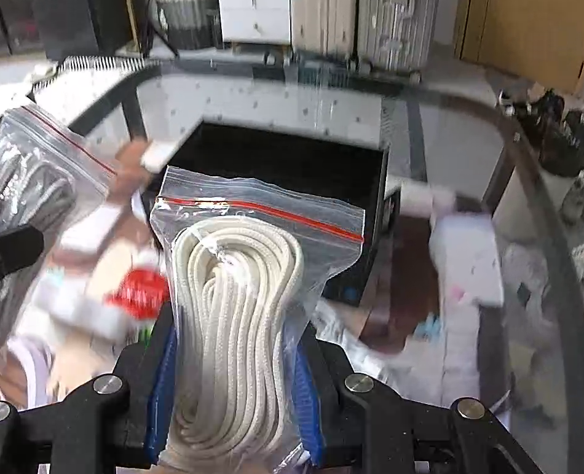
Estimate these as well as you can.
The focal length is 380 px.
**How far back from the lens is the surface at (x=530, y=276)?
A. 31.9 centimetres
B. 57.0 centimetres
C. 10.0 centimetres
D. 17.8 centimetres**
A.

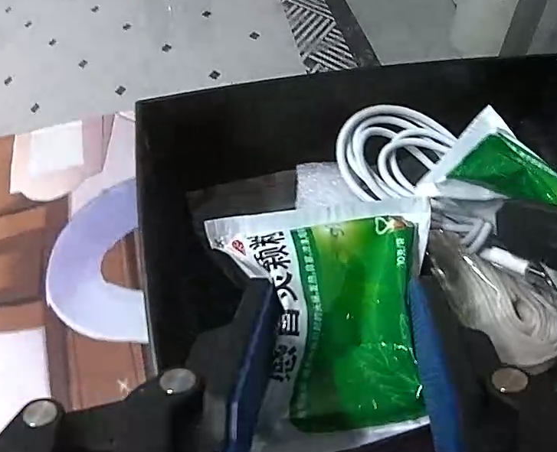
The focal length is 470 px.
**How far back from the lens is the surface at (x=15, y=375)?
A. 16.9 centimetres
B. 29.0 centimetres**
A.

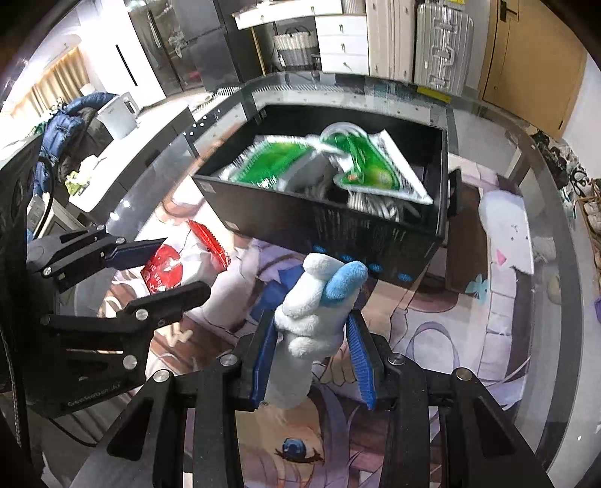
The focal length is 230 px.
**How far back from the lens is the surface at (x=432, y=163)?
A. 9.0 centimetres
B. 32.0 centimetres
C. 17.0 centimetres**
C.

